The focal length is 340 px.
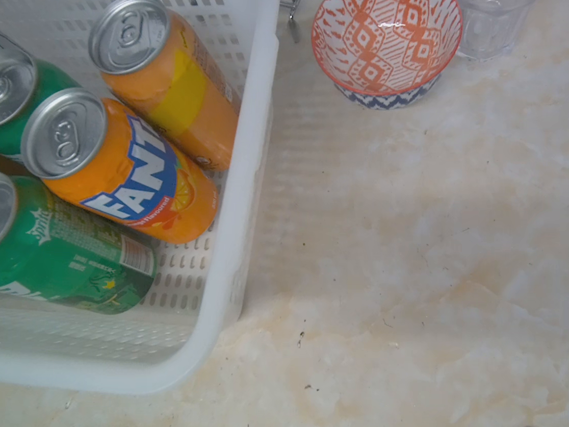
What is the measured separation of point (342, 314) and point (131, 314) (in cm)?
16.8

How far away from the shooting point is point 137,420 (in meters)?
0.285

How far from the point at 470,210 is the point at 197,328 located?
0.207m

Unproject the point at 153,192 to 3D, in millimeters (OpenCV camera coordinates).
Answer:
(-81, -11, 246)

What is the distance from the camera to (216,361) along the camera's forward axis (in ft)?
0.916

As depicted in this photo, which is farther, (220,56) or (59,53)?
(59,53)

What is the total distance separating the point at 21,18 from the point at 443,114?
36.3 cm

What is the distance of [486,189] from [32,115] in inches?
11.82

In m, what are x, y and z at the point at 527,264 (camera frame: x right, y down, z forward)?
(0.180, 0.035, 0.222)

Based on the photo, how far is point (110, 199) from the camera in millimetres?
232

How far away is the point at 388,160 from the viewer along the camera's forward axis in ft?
0.931

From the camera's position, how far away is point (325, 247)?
10.97 inches

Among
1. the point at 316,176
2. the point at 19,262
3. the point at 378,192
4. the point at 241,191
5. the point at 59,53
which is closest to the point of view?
the point at 241,191

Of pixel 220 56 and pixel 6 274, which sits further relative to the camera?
pixel 220 56

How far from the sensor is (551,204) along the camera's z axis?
0.228m

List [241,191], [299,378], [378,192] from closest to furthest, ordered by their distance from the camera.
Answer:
[241,191] < [299,378] < [378,192]

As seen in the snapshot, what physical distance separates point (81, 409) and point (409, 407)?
0.848 feet

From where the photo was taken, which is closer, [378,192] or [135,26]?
[135,26]

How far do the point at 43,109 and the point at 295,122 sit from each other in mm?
174

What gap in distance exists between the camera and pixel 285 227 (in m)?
0.296

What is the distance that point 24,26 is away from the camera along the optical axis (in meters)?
0.358

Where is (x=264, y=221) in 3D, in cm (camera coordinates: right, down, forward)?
(-1.4, 0.7, 30.4)

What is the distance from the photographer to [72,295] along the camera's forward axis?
0.253 meters
